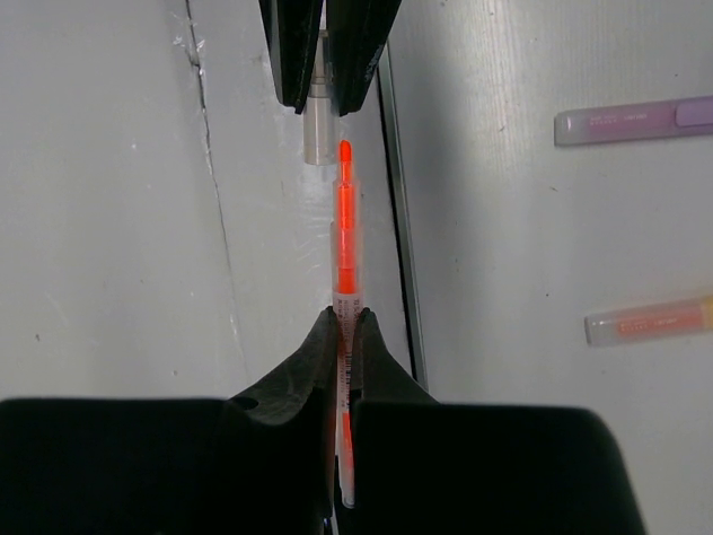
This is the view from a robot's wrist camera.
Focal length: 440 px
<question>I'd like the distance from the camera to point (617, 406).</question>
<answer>About 337 millimeters</answer>
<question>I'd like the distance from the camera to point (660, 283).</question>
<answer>About 317 millimeters</answer>
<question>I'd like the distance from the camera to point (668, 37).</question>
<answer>About 293 millimeters</answer>
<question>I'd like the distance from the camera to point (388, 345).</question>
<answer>About 364 millimeters</answer>
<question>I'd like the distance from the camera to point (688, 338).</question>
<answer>About 319 millimeters</answer>
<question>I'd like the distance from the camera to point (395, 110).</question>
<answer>About 338 millimeters</answer>
